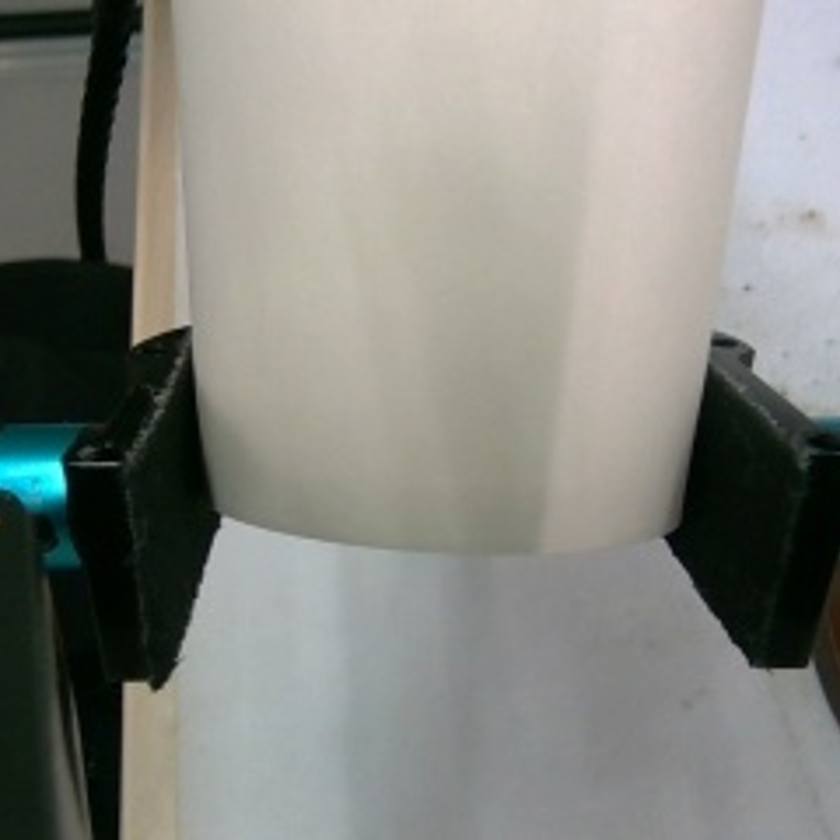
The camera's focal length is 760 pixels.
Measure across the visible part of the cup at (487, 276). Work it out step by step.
Real size ≈ 4.6 cm
Edges: (190, 276), (719, 276)
Size in pixels = 719 − 190 = 529 px
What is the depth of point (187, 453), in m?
0.076
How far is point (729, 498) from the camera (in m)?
0.071
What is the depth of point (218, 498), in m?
0.072
